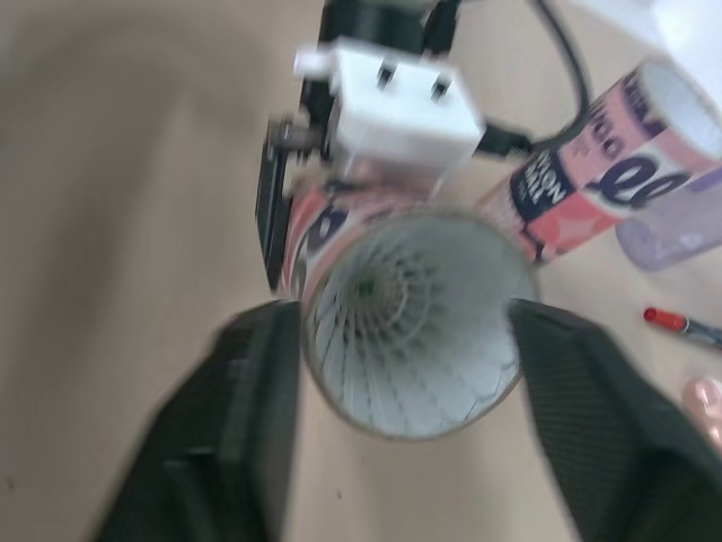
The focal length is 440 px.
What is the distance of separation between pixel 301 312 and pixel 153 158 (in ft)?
0.605

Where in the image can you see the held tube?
(412, 329)

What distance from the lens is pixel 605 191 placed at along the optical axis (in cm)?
23.4

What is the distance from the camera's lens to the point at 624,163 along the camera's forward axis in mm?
221

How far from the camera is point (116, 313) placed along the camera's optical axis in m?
0.202

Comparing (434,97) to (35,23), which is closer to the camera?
(434,97)

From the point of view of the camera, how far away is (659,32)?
25.48 inches

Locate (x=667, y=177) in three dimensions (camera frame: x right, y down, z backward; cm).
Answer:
(15.3, -4.8, -21.8)

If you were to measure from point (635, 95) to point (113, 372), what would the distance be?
28.0cm

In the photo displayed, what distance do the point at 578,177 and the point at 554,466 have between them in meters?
0.198

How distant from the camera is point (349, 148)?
0.138 metres

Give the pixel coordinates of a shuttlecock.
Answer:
(378, 299)

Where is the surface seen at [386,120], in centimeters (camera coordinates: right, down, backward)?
(0.7, -4.6, -13.2)

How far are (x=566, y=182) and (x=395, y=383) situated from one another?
0.579 feet

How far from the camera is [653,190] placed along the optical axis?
226mm

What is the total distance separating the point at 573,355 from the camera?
75mm

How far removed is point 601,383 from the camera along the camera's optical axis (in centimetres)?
6.8

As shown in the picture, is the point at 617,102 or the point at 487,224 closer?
the point at 487,224

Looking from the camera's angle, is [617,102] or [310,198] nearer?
[310,198]
